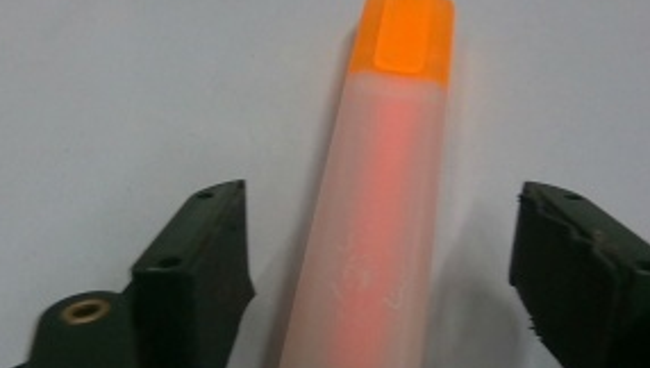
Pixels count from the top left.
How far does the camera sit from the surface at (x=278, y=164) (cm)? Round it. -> 13 centimeters
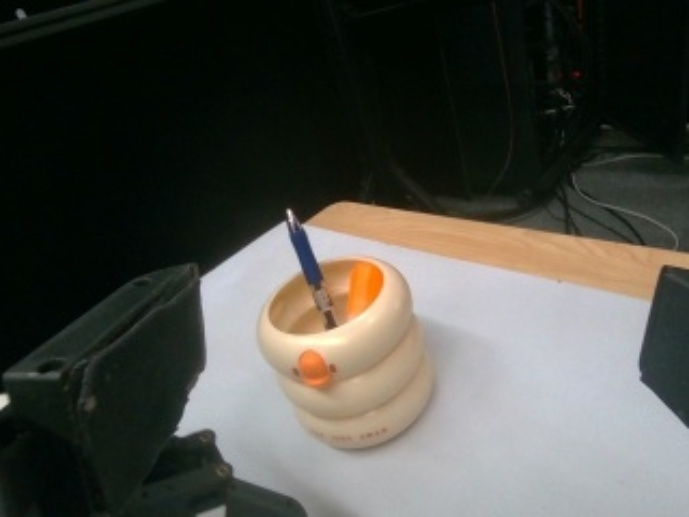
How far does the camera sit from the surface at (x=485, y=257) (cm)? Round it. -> 48 centimeters
